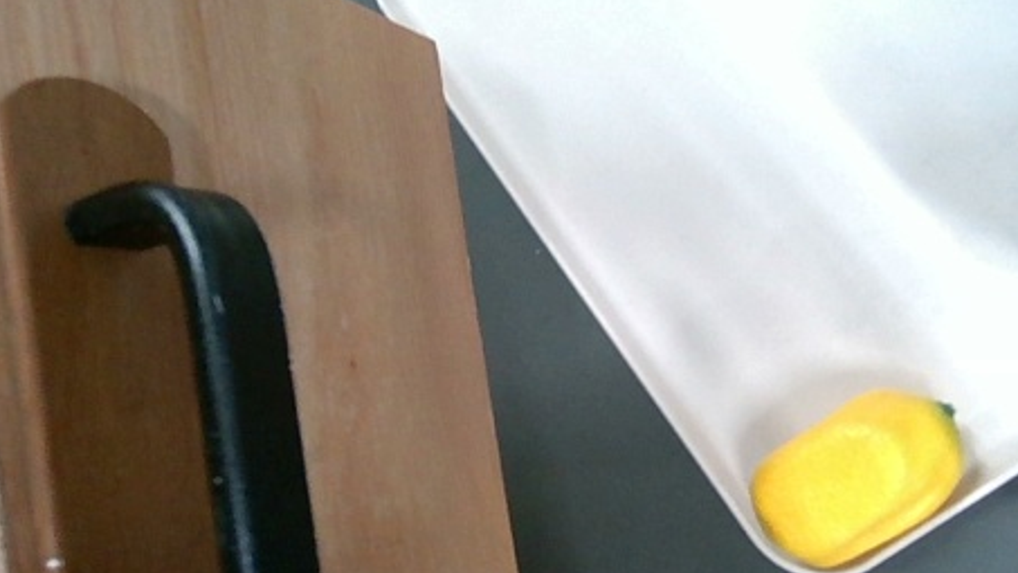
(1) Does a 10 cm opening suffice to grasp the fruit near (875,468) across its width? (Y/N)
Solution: Y.
